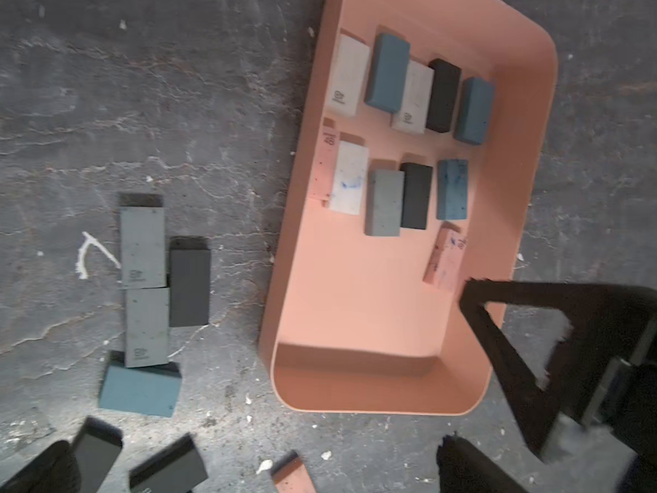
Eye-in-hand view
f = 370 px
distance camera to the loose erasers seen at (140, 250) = 19.5 centimeters
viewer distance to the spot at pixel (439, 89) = 29.3 centimeters
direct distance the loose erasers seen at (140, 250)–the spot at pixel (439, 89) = 23.5 centimeters
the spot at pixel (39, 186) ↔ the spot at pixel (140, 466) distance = 17.0 centimeters
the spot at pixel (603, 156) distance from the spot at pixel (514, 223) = 18.9 centimeters
